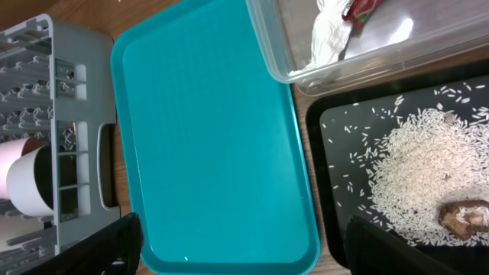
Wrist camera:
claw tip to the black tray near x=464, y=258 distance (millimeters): 283
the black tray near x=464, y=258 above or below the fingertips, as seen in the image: below
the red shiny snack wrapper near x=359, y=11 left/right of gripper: right
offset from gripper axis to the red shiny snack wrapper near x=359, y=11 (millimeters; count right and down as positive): 121, -84
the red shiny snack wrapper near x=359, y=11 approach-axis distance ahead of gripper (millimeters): 217
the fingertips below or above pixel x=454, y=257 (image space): above
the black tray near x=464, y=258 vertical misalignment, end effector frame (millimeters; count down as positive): 142
